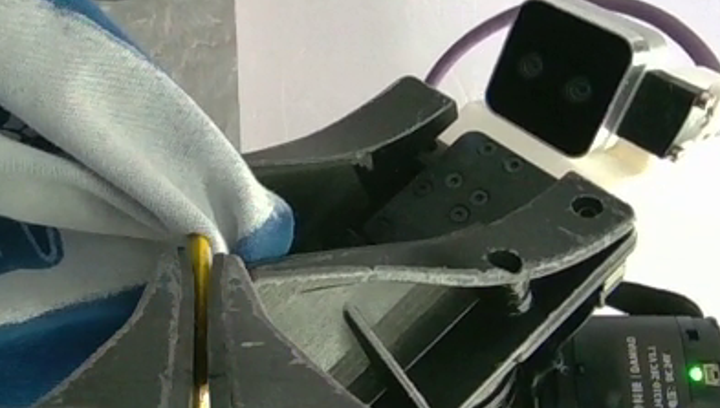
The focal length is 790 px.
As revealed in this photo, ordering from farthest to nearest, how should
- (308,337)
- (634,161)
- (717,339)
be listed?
1. (717,339)
2. (634,161)
3. (308,337)

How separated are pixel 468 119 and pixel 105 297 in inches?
5.69

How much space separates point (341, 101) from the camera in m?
0.820

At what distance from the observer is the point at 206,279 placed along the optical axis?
125mm

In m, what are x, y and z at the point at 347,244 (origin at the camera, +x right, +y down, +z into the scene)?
(-0.005, 0.012, 0.241)

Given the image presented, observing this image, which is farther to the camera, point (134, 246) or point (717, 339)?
point (717, 339)

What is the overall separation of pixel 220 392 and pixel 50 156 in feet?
0.312

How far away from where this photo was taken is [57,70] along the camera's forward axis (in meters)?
0.152

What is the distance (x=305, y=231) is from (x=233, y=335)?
0.124m

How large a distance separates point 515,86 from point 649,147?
0.145 ft

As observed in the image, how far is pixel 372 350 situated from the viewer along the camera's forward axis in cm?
18.3

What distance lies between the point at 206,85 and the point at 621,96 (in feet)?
1.681

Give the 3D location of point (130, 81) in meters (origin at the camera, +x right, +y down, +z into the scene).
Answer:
(-0.047, -0.025, 0.155)

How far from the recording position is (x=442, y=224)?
0.241m

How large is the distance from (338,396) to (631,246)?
159 mm

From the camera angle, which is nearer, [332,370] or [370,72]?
[332,370]

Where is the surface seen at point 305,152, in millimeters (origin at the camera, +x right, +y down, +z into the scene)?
(-15, -14, 215)

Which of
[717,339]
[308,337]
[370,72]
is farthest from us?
[370,72]

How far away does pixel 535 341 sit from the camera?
0.703 ft

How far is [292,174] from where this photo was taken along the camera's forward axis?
20.5cm

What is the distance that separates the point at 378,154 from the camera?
0.754 feet

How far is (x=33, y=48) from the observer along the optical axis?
153mm
